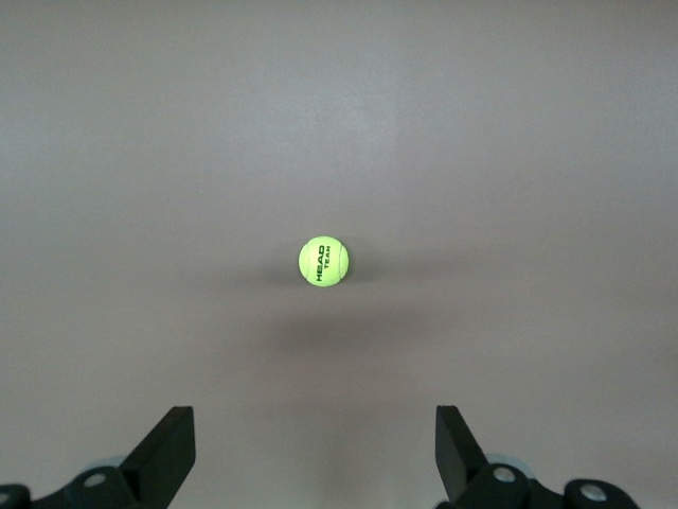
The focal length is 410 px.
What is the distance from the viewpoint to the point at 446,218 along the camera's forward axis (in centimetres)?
57.0

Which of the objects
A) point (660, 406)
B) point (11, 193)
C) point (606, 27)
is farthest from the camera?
point (660, 406)

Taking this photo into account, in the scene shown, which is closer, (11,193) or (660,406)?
(11,193)

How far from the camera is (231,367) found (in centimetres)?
61.2

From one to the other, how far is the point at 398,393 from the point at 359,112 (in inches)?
16.10

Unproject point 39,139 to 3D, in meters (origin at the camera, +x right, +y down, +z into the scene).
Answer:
(-0.411, -0.163, 0.553)

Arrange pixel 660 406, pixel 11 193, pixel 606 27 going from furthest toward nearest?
pixel 660 406 → pixel 11 193 → pixel 606 27

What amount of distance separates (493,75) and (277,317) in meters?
0.44

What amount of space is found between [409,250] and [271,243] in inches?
7.63

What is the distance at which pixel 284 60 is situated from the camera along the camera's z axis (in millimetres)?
533

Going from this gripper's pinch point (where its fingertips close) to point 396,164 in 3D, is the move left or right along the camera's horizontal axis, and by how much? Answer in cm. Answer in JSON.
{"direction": "right", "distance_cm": 8.4}

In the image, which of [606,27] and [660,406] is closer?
[606,27]

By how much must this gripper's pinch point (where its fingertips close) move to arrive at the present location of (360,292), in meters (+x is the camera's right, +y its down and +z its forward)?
(0.037, -0.015, 0.426)

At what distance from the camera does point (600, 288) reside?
58.7cm

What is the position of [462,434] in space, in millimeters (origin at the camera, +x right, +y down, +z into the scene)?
(37, 54, 125)

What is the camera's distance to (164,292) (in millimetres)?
591

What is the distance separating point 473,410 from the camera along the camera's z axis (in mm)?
622

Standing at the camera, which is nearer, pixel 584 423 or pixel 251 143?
pixel 251 143

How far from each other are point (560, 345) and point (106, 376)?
682mm

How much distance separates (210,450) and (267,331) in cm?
21.9

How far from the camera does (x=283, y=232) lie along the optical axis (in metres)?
0.57

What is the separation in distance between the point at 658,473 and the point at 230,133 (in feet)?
2.71

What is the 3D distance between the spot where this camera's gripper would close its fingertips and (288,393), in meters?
0.48

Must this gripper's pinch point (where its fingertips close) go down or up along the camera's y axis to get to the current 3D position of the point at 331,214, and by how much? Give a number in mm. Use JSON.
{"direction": "up", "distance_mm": 124}

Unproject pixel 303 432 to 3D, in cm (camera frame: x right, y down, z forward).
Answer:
(-6.0, 26.7, 63.1)

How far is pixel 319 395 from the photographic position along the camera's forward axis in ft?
2.03

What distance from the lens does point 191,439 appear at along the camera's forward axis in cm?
15.8
